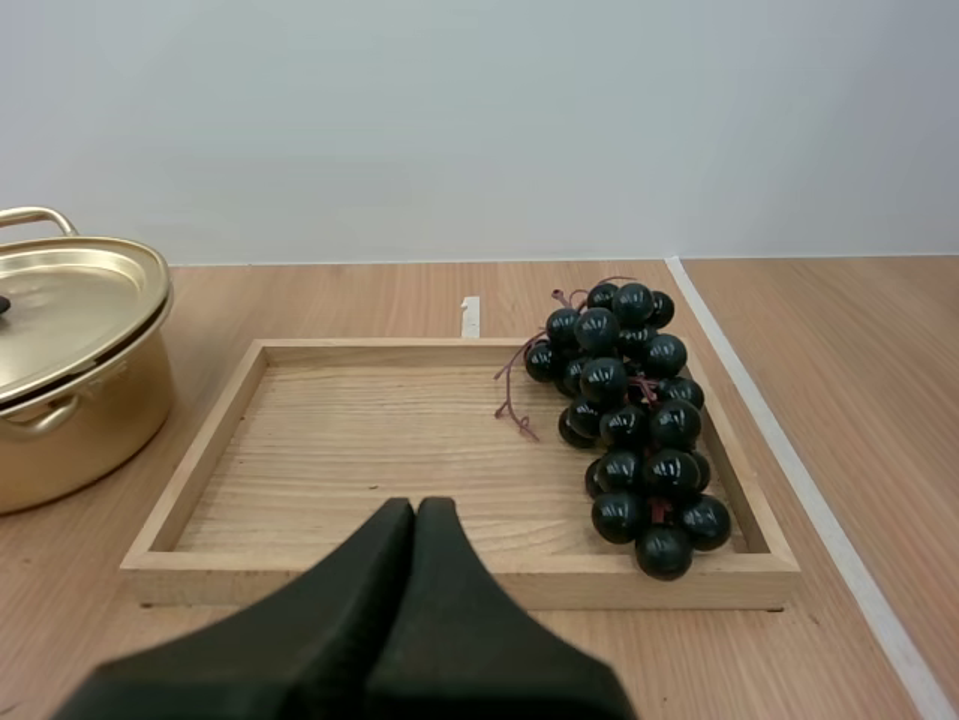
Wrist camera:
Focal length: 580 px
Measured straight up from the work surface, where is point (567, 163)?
8.0 cm
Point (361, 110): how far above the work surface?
12.0 cm
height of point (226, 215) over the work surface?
4.3 cm
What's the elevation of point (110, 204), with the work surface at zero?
5.4 cm
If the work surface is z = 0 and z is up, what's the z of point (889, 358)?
0.0 cm
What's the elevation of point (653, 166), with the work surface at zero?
7.6 cm
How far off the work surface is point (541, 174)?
7.2 cm
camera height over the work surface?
21.7 cm
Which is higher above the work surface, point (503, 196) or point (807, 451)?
Point (503, 196)
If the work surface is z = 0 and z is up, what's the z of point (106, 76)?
14.5 cm
